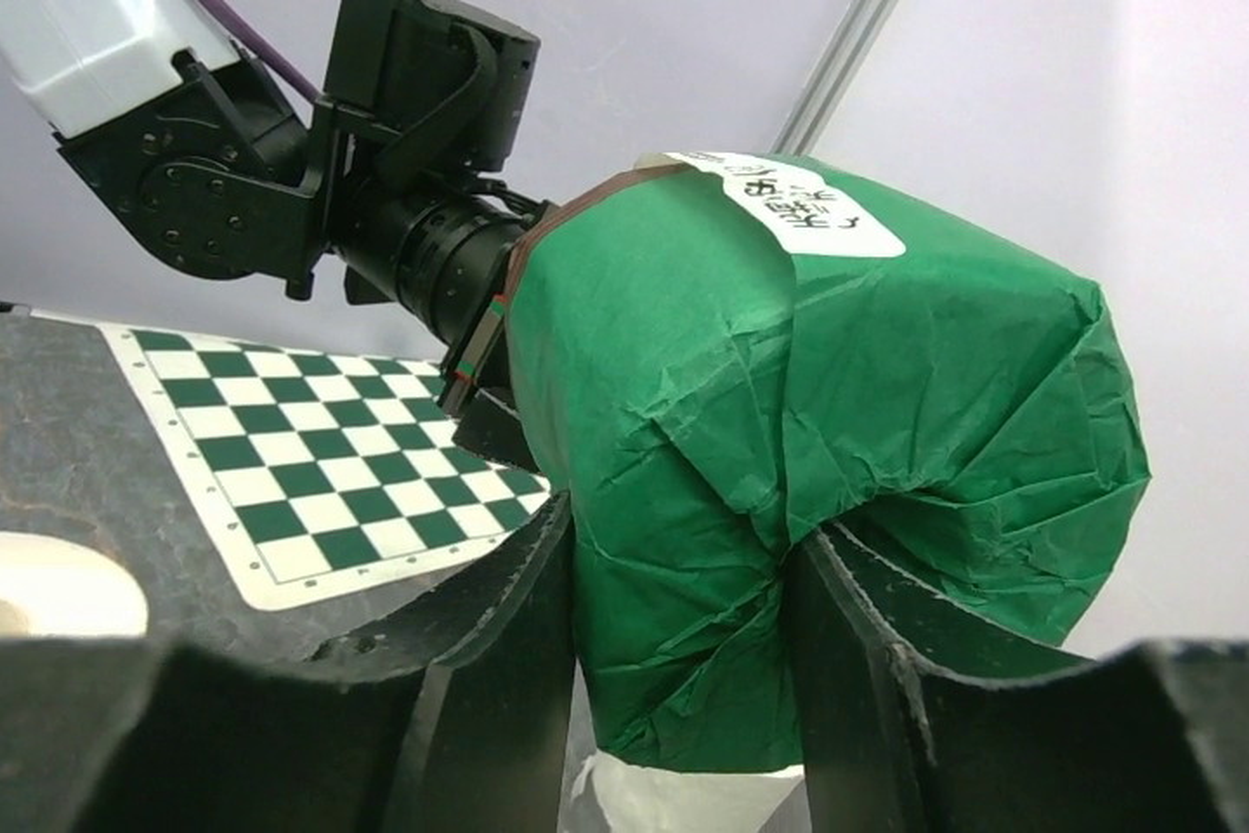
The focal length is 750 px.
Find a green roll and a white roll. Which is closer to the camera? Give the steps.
Green roll: at (804, 360), depth ≈ 10.7 cm
White roll: at (42, 589), depth ≈ 30.0 cm
Compare the depths: 10.7 < 30.0
Closer: green roll
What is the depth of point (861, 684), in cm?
8.4
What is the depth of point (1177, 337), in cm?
55.2
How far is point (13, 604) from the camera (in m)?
0.291
